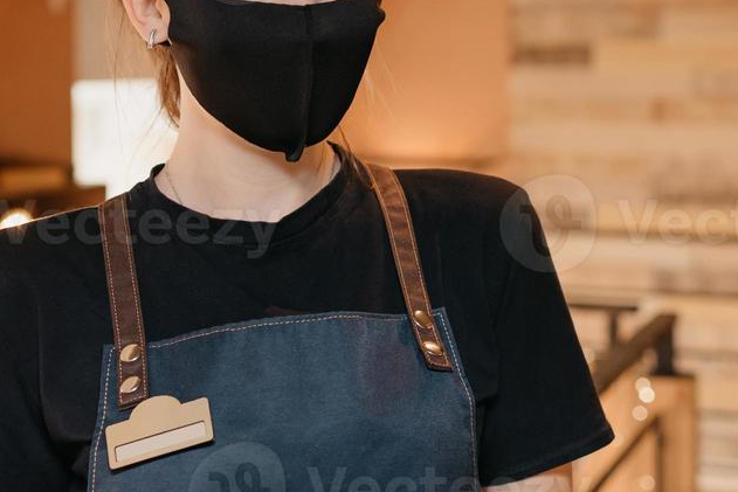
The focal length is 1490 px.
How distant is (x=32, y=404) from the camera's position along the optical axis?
116 centimetres

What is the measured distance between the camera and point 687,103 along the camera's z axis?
768 cm

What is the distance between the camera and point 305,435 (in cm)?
117

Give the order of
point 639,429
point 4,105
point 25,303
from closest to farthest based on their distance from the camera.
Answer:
point 25,303 < point 639,429 < point 4,105

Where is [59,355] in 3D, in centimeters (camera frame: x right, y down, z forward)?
(-24, 9, 117)

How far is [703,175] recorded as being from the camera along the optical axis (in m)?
7.67

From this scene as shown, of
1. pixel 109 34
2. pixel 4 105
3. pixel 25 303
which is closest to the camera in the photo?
pixel 25 303

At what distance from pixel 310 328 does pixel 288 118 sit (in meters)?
0.18

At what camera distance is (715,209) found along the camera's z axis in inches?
301

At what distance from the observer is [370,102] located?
4.91ft

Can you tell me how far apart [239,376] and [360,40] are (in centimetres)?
31

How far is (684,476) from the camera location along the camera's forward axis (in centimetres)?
362

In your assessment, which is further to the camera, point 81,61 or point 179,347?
point 81,61

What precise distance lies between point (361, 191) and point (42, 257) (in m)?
0.27

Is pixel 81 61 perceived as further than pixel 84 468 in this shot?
Yes

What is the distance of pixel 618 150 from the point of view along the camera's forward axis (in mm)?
7857

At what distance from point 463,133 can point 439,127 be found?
0.16 m

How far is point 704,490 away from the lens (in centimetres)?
724

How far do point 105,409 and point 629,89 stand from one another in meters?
6.89

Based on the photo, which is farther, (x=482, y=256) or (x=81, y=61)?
(x=81, y=61)

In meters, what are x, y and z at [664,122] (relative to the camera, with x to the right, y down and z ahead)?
(1.52, -0.64, 7.74)

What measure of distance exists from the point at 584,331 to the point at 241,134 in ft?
20.0

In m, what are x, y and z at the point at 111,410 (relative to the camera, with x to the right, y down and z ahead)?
(-0.20, 0.13, 1.16)
